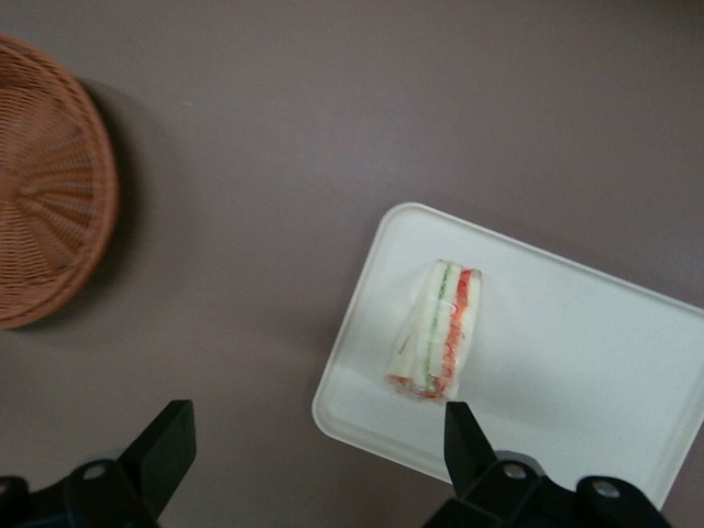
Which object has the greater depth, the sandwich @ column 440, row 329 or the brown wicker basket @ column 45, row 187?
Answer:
brown wicker basket
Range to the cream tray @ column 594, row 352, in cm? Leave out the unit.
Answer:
44
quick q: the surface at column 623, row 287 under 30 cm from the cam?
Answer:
no
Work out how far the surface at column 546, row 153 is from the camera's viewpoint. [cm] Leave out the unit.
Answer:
43
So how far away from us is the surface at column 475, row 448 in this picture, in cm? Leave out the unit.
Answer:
12
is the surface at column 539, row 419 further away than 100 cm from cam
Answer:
no
